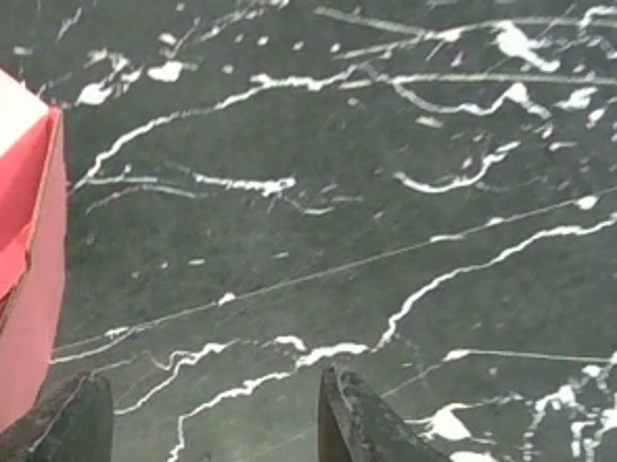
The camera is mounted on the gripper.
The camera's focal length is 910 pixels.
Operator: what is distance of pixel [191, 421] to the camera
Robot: 0.221 m
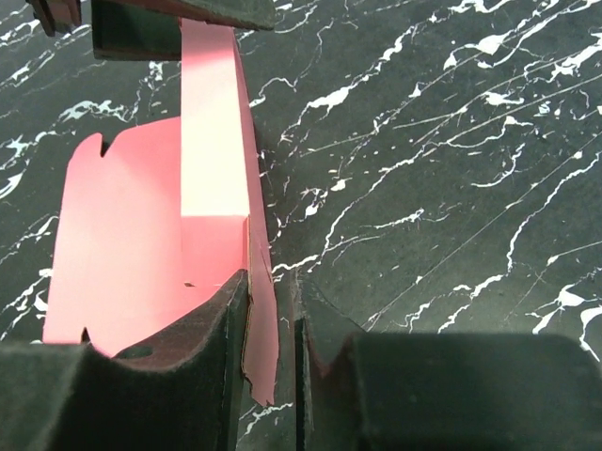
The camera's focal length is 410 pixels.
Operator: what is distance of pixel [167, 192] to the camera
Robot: 0.250 m
